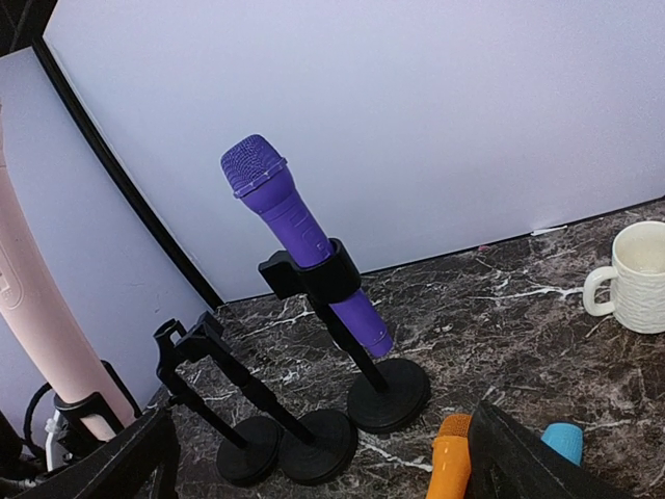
**To get the purple microphone at (257,174) over to the black stand at (389,395), would it have to go right or left in the image?
[a] right [b] left**
[a]

**Compared to the purple microphone at (257,174), is the black stand at (389,395) down or up on screen?
[a] down [b] up**
[a]

**Would advancing the gripper 9 cm along its pointing direction leave the fingertips short of the point level with the purple microphone at (257,174)?
[a] Yes [b] No**
[a]

**The purple microphone at (257,174) is the target. Does the black stand at (389,395) need to go farther from the camera or closer to it to reach it? Pick one.
[a] farther [b] closer**
[b]

